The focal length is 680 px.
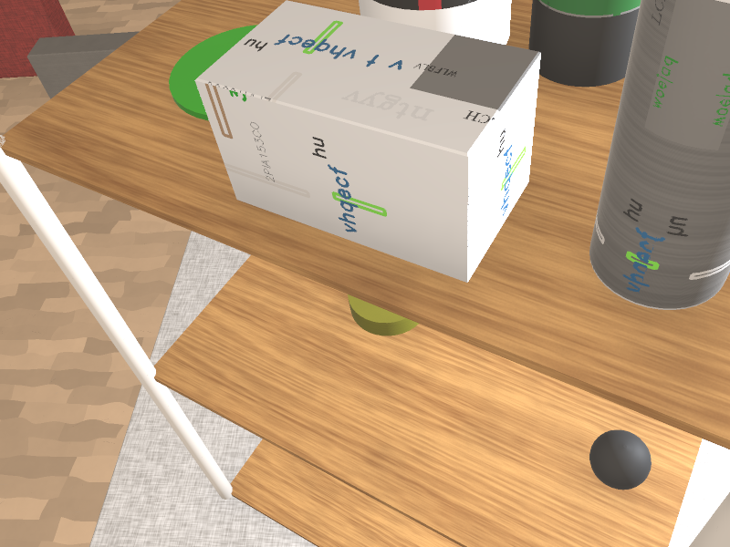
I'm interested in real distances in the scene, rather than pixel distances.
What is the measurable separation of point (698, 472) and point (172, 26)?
67.6cm

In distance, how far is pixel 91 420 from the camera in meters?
1.896

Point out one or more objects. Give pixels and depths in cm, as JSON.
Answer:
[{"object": "box", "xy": [377, 130], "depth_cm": 24.9}, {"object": "ball", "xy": [620, 459], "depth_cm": 45.0}]

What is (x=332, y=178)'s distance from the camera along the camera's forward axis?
283 mm

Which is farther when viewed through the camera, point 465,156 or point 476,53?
point 476,53

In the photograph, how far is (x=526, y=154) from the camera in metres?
0.300

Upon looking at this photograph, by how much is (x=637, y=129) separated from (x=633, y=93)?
0.46 inches

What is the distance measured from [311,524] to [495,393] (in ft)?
1.033

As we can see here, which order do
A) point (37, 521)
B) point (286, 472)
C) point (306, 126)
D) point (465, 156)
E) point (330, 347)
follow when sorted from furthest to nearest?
point (37, 521), point (286, 472), point (330, 347), point (306, 126), point (465, 156)

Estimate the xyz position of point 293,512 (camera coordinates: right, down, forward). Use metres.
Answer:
(-0.079, 0.263, 0.748)

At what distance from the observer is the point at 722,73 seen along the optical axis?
18.5cm

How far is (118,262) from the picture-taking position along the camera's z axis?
2282 millimetres

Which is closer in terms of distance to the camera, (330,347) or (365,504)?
(330,347)

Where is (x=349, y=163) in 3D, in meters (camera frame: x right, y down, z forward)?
(-0.006, -0.044, 0.270)

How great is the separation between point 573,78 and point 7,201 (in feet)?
8.626

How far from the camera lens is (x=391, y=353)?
0.568 meters

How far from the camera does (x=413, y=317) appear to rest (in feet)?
0.929

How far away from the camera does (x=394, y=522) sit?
72.9cm
